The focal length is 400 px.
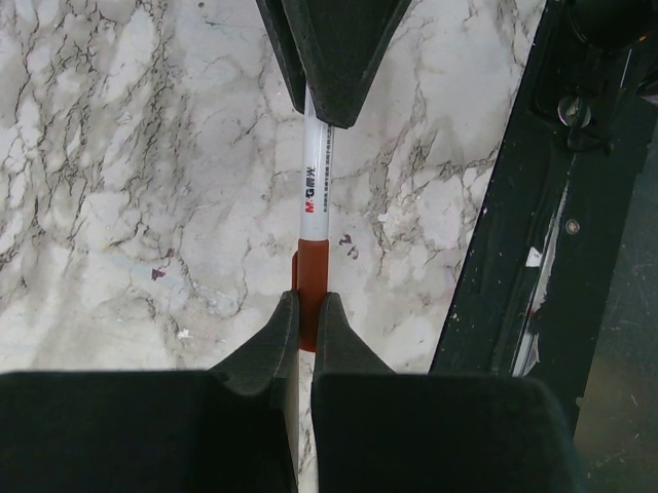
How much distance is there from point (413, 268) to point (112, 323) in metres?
0.218

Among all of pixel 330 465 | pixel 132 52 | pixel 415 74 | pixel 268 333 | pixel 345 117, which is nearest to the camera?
pixel 330 465

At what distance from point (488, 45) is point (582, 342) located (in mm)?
258

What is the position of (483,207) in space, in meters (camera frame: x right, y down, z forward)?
(0.121, -0.035, 0.323)

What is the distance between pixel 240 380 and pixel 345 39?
0.098m

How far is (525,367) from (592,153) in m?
0.190

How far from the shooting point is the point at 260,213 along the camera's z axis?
0.296 m

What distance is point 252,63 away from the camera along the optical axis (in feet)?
1.007

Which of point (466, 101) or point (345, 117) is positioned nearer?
point (345, 117)

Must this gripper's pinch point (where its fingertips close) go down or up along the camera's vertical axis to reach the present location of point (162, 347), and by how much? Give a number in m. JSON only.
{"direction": "down", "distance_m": 0.047}

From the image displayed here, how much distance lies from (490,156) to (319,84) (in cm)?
25.0

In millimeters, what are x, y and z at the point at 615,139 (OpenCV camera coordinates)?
(244, -97, 344)

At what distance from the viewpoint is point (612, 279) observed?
32.9 centimetres

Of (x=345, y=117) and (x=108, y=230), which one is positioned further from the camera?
(x=108, y=230)

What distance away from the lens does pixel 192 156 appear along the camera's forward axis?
29.3 cm

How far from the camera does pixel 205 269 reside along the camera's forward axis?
28.5cm

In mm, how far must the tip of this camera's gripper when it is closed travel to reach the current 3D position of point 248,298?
149

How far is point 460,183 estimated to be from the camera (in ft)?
1.054

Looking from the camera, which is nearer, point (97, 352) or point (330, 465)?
point (330, 465)

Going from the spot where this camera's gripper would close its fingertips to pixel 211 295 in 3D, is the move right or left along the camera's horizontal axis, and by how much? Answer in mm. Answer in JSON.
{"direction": "left", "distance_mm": 79}

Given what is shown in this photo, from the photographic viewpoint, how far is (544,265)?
323 millimetres

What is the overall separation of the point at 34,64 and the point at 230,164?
15.4cm

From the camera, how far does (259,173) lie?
29.9cm

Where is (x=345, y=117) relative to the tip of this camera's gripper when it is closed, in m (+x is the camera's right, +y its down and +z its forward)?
(0.011, -0.061, -0.023)

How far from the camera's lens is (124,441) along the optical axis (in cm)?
3.1

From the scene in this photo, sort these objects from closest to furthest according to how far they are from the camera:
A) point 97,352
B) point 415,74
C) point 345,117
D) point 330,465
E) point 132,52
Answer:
point 330,465, point 345,117, point 97,352, point 132,52, point 415,74

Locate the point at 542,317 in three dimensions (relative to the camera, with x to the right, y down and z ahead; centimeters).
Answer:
(16.6, 5.3, 31.7)
